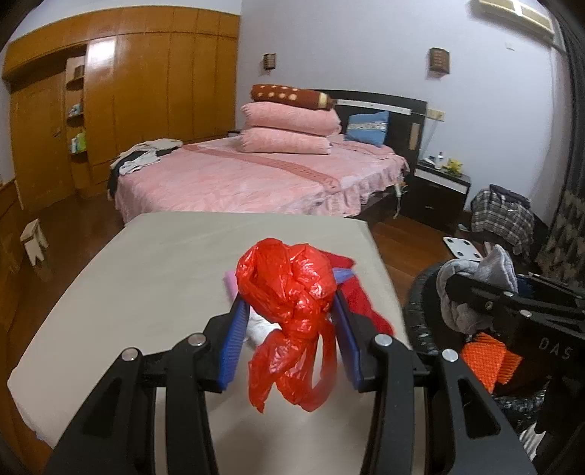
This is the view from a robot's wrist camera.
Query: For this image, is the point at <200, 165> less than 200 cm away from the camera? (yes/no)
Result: Yes.
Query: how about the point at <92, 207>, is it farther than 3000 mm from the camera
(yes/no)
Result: No.
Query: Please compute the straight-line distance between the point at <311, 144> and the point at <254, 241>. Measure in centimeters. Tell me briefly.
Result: The point at <311, 144> and the point at <254, 241> sit about 116.9 cm from each other.
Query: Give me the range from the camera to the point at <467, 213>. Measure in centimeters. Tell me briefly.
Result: Measured from the camera, the point at <467, 213> is 163.6 cm away.
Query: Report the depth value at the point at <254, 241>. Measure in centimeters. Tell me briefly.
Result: The point at <254, 241> is at a depth of 44.5 cm.
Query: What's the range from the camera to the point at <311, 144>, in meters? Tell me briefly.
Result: The point at <311, 144> appears at a camera distance of 1.420 m.
